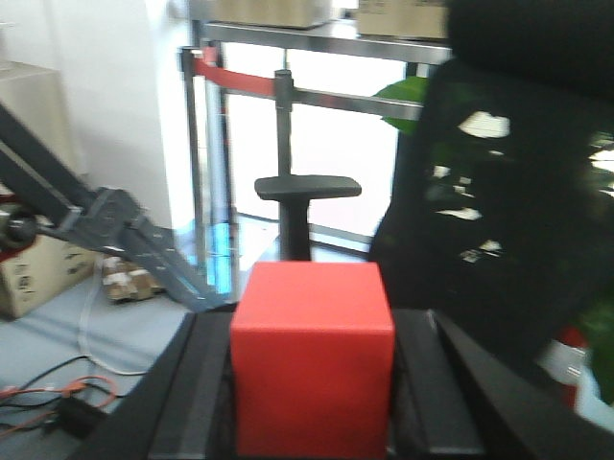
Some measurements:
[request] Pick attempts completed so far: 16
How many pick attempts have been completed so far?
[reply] So far, 16 pick attempts have been completed.
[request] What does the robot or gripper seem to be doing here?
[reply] It seems to be holding up a red block between its dark fingers.
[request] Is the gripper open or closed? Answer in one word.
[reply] Closed
[request] Is the spot @ 311,360 less than 16cm from the camera?
[reply] yes
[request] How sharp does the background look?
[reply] Somewhat soft and blurry
